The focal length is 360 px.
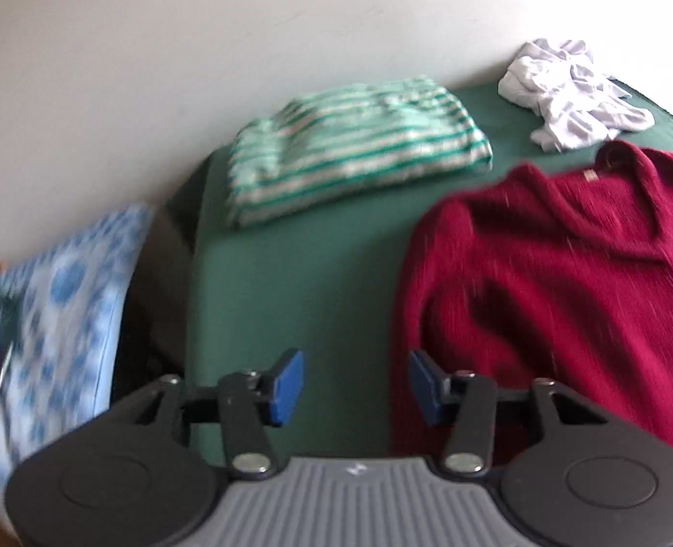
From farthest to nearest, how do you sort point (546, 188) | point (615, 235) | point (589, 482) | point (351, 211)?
point (351, 211) > point (546, 188) > point (615, 235) > point (589, 482)

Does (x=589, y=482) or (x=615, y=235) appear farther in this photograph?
(x=615, y=235)

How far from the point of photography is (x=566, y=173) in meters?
0.267

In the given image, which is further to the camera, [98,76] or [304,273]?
[98,76]

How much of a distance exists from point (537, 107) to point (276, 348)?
373mm

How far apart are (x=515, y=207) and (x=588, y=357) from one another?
11.8cm

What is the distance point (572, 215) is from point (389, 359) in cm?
16.2

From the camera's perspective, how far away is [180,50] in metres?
0.382

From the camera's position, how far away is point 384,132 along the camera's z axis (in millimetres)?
305

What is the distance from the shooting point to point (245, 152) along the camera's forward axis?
0.997 feet

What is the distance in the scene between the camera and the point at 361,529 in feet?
0.146

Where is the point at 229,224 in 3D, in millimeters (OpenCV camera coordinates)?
(-95, -43, 309)

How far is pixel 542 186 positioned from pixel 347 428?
0.703ft

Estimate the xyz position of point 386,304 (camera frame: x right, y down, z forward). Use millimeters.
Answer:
(32, 20, 227)

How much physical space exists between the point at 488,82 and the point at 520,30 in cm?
18.2

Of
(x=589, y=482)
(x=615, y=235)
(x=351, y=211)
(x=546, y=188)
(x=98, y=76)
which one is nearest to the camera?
(x=589, y=482)

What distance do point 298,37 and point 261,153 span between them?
243mm

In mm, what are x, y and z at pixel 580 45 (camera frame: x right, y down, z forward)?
(400, -384, 411)

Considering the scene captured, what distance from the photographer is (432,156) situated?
29.0 centimetres

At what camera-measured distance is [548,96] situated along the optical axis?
33.1 centimetres

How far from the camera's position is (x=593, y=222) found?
0.693 ft

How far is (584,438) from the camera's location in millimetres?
57
